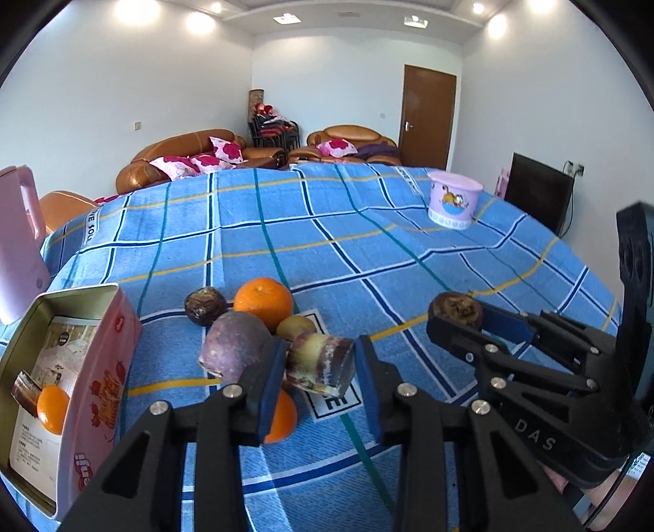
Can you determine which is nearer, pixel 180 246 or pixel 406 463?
pixel 406 463

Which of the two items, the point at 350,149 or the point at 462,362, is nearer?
the point at 462,362

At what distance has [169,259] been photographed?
276 mm

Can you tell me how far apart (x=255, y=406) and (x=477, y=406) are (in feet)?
0.241

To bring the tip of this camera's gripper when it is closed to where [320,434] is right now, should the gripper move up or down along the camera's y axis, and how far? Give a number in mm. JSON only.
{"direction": "down", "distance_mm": 57}

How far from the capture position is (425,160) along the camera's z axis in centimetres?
359.5

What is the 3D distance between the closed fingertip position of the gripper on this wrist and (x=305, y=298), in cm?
10.0

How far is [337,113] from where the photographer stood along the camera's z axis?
343.3cm

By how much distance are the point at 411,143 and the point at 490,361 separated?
14.265 ft

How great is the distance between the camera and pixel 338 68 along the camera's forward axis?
2970 mm

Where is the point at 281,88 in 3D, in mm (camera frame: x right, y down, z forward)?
(-653, -3256, 3293)

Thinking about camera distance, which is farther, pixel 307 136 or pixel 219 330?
pixel 307 136

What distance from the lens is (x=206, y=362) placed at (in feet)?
0.440

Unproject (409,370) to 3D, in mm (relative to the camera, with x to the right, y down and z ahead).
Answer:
(66, 66, 168)

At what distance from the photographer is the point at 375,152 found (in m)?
3.083

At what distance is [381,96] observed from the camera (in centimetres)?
314.4

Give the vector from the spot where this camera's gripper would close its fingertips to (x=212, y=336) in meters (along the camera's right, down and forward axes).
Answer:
(-0.064, -0.001, 0.006)

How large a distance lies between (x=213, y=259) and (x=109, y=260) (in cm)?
17.0

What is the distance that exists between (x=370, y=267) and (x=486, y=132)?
3664 millimetres

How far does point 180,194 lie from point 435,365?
0.416 m

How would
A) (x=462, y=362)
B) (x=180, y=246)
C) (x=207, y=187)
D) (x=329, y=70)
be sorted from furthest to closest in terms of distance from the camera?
1. (x=329, y=70)
2. (x=207, y=187)
3. (x=180, y=246)
4. (x=462, y=362)

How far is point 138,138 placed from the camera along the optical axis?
5.769 feet

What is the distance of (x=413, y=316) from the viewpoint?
0.210m

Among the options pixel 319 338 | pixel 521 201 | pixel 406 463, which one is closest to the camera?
pixel 406 463

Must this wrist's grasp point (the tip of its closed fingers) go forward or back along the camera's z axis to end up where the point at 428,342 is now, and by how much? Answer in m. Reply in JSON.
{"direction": "forward", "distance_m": 0.056}

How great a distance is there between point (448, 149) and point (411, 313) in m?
4.421

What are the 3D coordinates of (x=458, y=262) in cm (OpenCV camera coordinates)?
(17.4, -2.3, 28.1)
